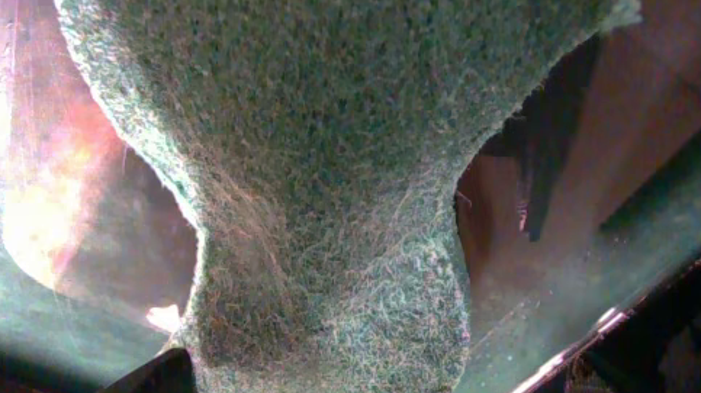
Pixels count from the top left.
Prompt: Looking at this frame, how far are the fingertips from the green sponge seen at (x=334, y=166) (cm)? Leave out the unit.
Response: 5

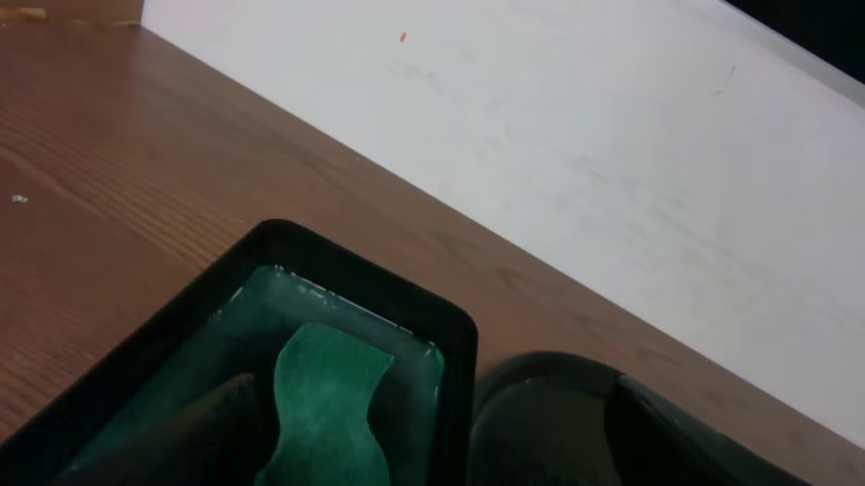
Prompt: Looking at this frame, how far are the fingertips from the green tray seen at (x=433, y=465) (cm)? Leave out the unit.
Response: 22

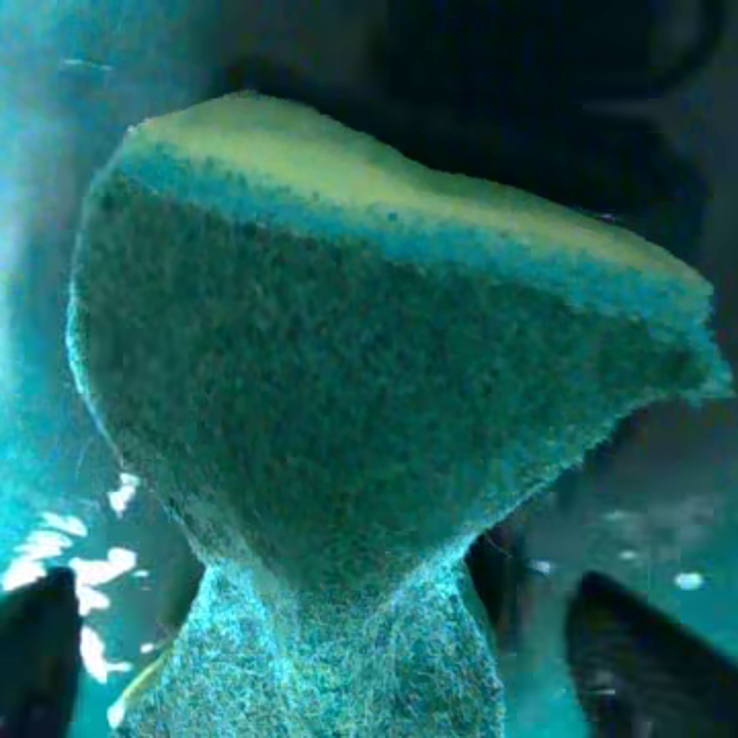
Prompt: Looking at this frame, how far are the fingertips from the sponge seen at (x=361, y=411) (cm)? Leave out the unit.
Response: 4

